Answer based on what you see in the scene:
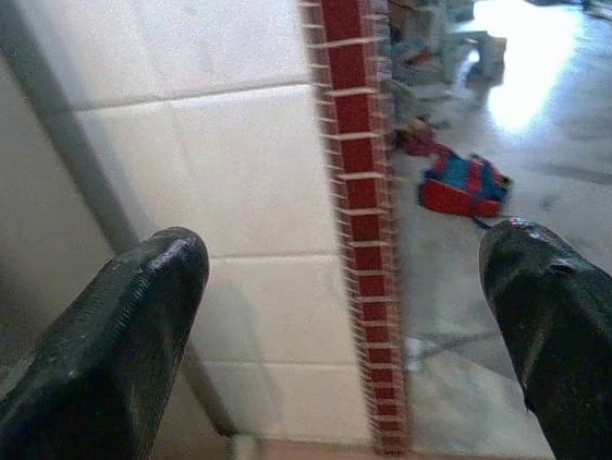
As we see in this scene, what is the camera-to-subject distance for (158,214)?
1.899 feet

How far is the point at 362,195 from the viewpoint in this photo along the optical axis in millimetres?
518

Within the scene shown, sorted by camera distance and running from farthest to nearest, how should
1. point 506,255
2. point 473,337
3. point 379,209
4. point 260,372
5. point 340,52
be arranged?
point 473,337
point 260,372
point 379,209
point 340,52
point 506,255

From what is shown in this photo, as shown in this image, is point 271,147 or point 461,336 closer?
point 271,147

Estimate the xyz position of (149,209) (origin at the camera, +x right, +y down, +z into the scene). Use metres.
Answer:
(-0.203, -0.026, 0.575)

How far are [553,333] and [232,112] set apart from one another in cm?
45.9

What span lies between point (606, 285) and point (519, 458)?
2.960ft

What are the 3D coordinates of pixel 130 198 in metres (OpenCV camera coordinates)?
(-0.224, -0.040, 0.564)

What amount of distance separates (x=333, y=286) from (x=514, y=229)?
52.7 centimetres

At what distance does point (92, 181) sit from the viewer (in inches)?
22.08

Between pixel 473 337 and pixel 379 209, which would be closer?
pixel 379 209

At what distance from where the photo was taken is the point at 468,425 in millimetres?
835

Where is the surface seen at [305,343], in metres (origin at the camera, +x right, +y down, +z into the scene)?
(-0.002, 0.179, 0.697)

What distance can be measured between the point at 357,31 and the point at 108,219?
0.398 metres

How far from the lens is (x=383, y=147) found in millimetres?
483

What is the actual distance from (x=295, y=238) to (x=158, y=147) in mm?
200

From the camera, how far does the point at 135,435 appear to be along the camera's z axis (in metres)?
0.068

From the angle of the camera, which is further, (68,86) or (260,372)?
(260,372)

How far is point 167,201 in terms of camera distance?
0.566 m

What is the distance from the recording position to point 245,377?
2.554 feet

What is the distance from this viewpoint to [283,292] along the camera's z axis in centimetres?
63.4

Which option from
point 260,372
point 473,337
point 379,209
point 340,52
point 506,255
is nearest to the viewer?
point 506,255

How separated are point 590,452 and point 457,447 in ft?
2.858
